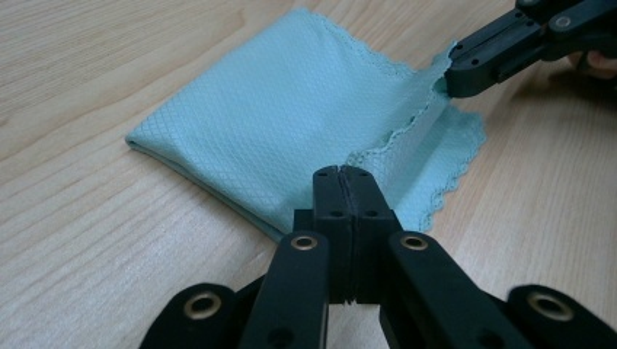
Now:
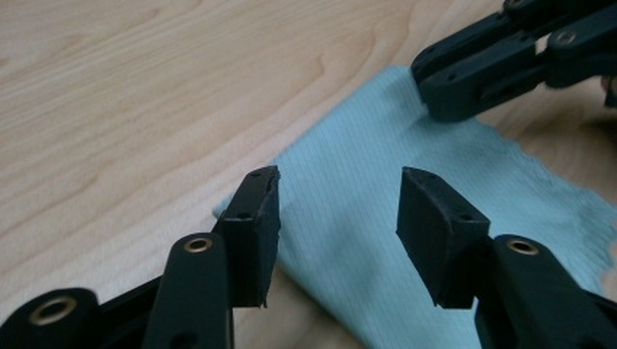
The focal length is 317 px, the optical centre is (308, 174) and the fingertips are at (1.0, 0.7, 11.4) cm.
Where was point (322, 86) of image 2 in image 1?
[243, 36]
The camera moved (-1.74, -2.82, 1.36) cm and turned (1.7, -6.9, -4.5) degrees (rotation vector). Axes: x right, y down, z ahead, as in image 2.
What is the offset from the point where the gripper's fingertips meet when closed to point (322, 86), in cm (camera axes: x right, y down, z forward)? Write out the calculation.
In image 1: (243, 36)
Lens distortion: small
With the camera's turn undone = (243, 36) rotated by (-1.7, 6.9, 4.5) degrees = (293, 46)
Shift in y = 46 - 86 = -40 px
Pixels from centre = 46 - 174 = -128 px
Depth = (focal length × move down - pixels from centre × move ahead) / shift = (317 × (-2.82) - (-128) × 1.36) / (-40) = (-893.94 - (-174.08)) / (-40) = -719.86 / (-40) = 18.0 cm
Right of the camera = (x - centre x) × depth / focal length = (322 - 308) × 18.0 / 317 = 0.8 cm
Down from the camera = (y - centre y) × depth / focal length = (86 - 174) × 18.0 / 317 = -5.0 cm
Offset = (right, down, depth) - fingertips = (0.8, -5.0, 18.0) - (1.0, 0.7, 11.4) = (-0.2, -5.7, 6.6) cm
If I closed now, would that point be between the fingertips? no
